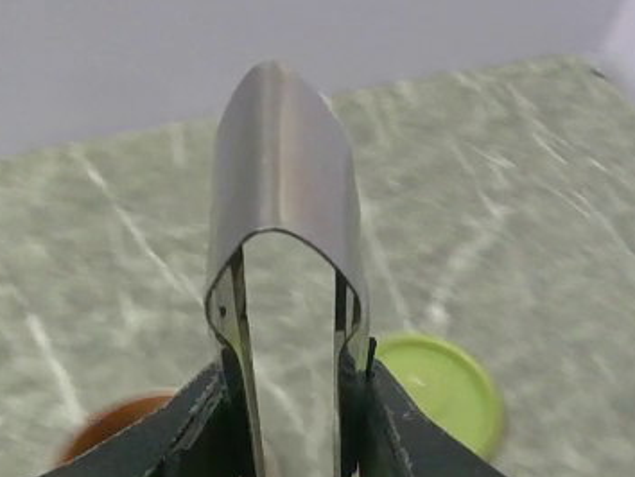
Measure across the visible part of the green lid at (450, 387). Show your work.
Real size ≈ 9.5 cm
Edge pixels: (399, 336), (499, 436)
Size in the image = sqrt((499 - 399)^2 + (436 - 336)^2) = 141 px
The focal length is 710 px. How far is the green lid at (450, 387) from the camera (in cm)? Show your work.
Depth = focal length * real size / size in the image = 710 * 9.5 / 141 = 47.8 cm
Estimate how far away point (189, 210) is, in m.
0.56
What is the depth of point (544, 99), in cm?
74.3
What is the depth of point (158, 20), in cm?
55.3
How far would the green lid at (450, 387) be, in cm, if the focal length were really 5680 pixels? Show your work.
Depth = focal length * real size / size in the image = 5680 * 9.5 / 141 = 382.7 cm
